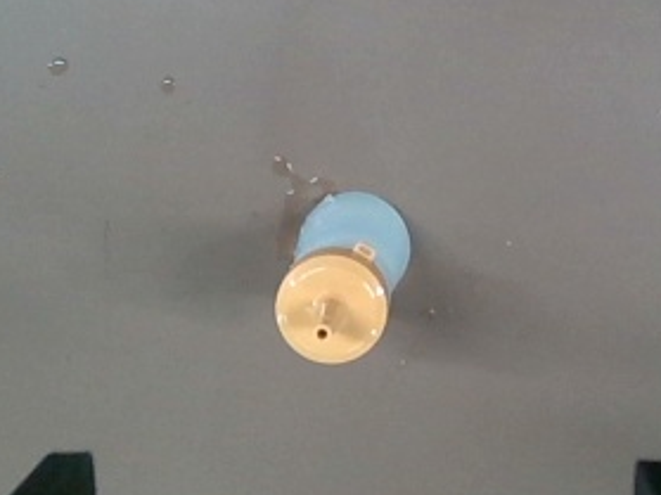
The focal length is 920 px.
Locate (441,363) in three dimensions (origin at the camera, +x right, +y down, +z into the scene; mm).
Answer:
(74, 75, 606)

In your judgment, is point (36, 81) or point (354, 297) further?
point (36, 81)

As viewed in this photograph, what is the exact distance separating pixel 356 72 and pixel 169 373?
9.08 inches

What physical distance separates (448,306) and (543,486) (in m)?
0.138

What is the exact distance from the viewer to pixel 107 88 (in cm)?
59.1

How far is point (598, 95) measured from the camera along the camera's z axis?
562mm

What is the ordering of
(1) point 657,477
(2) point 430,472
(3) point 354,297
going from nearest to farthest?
(1) point 657,477 → (3) point 354,297 → (2) point 430,472

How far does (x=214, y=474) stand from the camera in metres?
0.635

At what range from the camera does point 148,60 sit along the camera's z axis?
58.5 cm

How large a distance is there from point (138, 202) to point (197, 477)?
18.6 centimetres

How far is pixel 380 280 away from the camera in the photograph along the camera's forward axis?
17.54 inches

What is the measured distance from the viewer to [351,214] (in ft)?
1.823

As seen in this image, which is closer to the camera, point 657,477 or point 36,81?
point 657,477

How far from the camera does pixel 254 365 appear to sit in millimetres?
617

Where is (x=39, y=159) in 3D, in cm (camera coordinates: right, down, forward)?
(-18.4, -5.7, 60.4)

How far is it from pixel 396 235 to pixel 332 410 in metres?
0.130

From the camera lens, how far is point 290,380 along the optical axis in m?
0.617

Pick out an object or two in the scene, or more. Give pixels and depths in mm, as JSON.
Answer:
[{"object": "sauce", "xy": [332, 287], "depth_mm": 441}]
